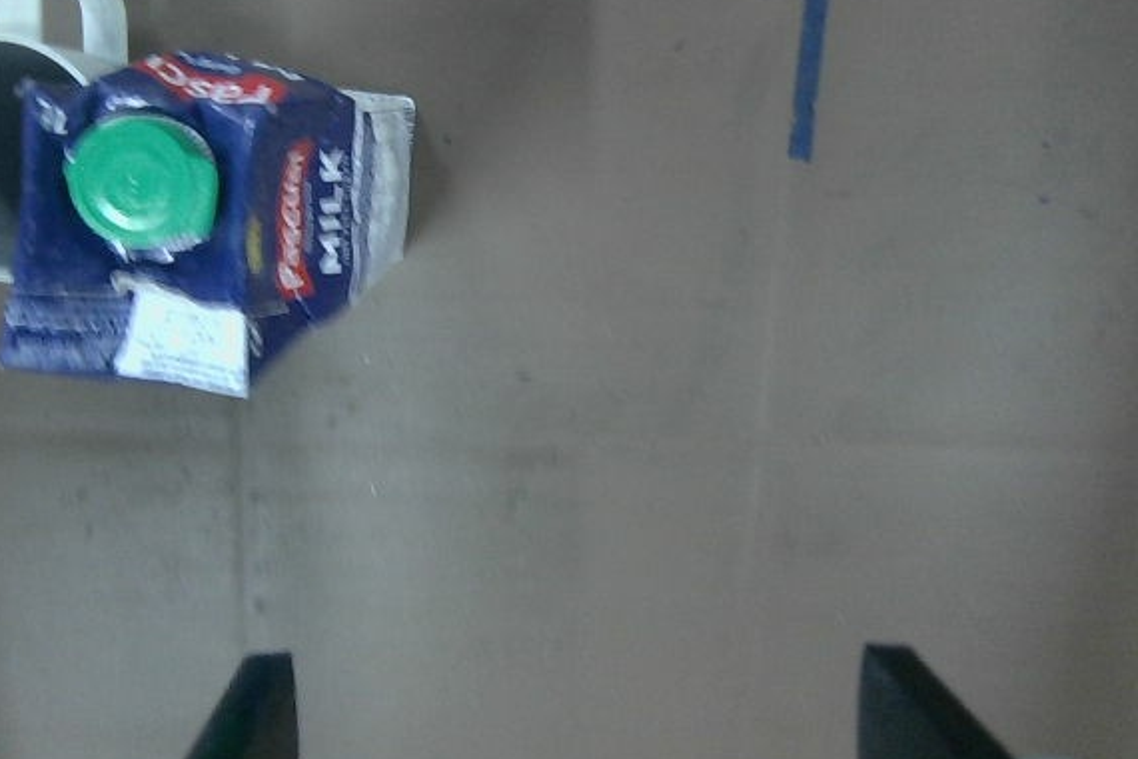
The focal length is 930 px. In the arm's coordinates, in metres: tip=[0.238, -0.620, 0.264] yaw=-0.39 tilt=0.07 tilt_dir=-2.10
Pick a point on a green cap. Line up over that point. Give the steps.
Green cap: at (142, 176)
Where the gripper would land: (539, 365)
Gap right in the picture ≈ -0.087 m
Gap up in the picture ≈ 0.088 m
Picture right, in the arm's axes = (cos(yaw), sin(yaw)) = (cos(-0.39), sin(-0.39)) = (0.925, -0.380)
Picture up, in the arm's axes = (-sin(yaw), cos(yaw)) = (0.380, 0.925)
Move = gap right × picture right + gap up × picture up = -0.087 × (0.925, -0.380) + 0.088 × (0.380, 0.925) = (-0.047, 0.114) m
New position = tip + move = (0.238, -0.620) + (-0.047, 0.114) = (0.191, -0.506) m
Length of the move = √((-0.047)² + 0.114²) = 0.123 m
Lined up before the move (within 0.02 m)? 0.123 ≥ 0.02, so no
